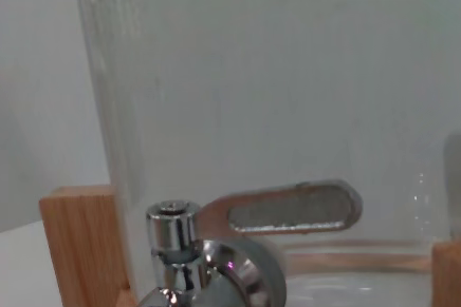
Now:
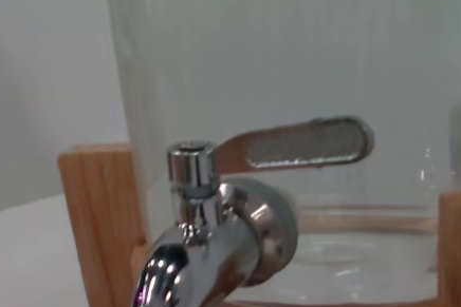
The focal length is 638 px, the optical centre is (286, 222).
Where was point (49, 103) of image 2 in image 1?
[38, 125]
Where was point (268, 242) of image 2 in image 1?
[255, 298]
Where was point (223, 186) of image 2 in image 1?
[207, 244]
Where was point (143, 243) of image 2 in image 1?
[128, 288]
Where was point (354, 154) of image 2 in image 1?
[341, 221]
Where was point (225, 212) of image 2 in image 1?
[209, 272]
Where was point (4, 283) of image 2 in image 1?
out of view
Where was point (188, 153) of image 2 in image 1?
[168, 217]
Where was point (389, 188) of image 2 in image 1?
[381, 234]
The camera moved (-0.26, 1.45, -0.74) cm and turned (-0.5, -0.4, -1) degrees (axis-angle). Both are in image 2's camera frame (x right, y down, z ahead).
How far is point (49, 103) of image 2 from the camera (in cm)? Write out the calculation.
Match in image 1: (38, 125)
Lens distortion: small
Corrected for the turn = (38, 125) rotated by (0.5, 0.4, 1) degrees = (45, 115)
Parallax in y = 115 - 103 = 12 px
Pixels from centre = 115 - 222 = -107 px
Depth = (focal length * move down - pixels from centre * move ahead) / parallax = (638 * 1.45 - (-107) * (-0.74)) / 12 = (925.1 - 79.18) / 12 = 845.92 / 12 = 70.5 cm
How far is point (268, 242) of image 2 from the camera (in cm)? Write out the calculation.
Match in image 1: (255, 298)
Lens distortion: small
Corrected for the turn = (255, 298) rotated by (0.5, 0.4, 1) degrees = (258, 292)
Parallax in y = 292 - 242 = 50 px
Pixels from centre = 292 - 222 = 70 px
Depth = (focal length * move down - pixels from centre * move ahead) / parallax = (638 * 1.45 - 70 * (-0.74)) / 50 = (925.1 - (-51.8)) / 50 = 976.9 / 50 = 19.5 cm
